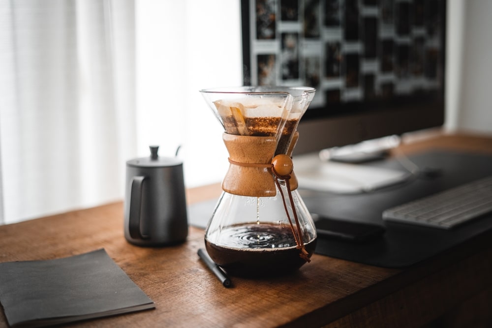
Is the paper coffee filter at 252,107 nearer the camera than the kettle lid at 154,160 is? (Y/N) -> Y.
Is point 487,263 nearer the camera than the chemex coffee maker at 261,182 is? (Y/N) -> N.
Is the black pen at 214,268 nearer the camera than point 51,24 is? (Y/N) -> Y.
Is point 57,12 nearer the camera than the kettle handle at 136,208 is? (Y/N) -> N.
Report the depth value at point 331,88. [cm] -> 141.2
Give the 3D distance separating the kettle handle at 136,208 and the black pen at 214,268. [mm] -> 145
